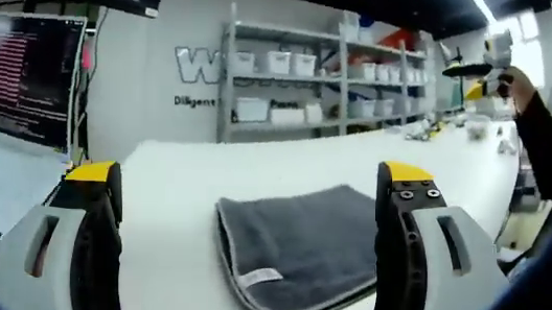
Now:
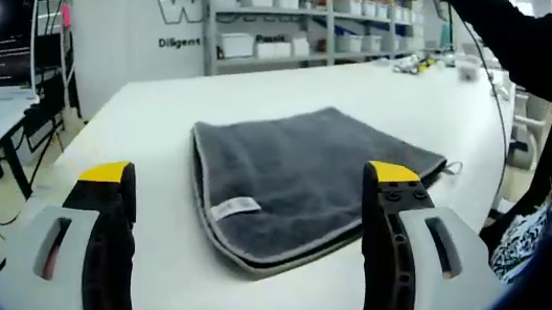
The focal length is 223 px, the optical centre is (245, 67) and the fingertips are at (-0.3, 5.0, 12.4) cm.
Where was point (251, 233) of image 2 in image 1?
[276, 297]
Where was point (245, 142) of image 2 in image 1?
[265, 218]
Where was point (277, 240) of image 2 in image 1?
[298, 302]
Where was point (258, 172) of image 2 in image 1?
[279, 247]
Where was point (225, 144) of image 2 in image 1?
[248, 220]
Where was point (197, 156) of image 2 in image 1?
[223, 231]
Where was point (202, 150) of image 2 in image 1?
[227, 227]
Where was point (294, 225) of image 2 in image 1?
[312, 291]
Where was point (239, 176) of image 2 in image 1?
[263, 251]
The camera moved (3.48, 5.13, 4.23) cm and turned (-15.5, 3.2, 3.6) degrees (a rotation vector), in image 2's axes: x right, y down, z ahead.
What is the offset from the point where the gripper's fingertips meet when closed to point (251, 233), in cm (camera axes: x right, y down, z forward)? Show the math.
Match in image 1: (276, 297)
Lens distortion: too large to triangulate
Depth ≈ 17.0 cm
Right of the camera ≈ 0.6 cm
Down from the camera ≈ 15.9 cm
Offset = (right, down, depth) - fingertips = (0.6, 15.9, 17.0) - (-0.3, 5.0, 12.4) = (0.9, 10.9, 4.6) cm
Is that point where the fingertips would close? no
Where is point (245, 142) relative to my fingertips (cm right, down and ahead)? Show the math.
Match in image 1: (265, 218)
Lens distortion: too large to triangulate
Depth ≈ 37.2 cm
Right of the camera ≈ 0.0 cm
Down from the camera ≈ 13.0 cm
Offset = (right, down, depth) - fingertips = (0.0, 13.0, 37.2) - (-0.3, 5.0, 12.4) = (0.3, 8.0, 24.8) cm
Is that point where the fingertips would close? no
